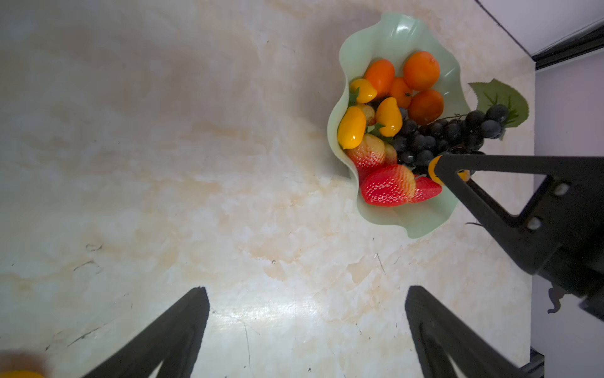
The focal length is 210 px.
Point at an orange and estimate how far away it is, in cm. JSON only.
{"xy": [422, 67], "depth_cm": 24.6}
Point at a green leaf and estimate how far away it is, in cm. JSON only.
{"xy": [494, 92], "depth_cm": 24.8}
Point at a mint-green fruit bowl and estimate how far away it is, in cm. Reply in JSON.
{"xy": [399, 36], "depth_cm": 24.0}
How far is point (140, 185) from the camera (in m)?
0.170
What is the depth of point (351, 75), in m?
0.229
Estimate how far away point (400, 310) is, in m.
0.304
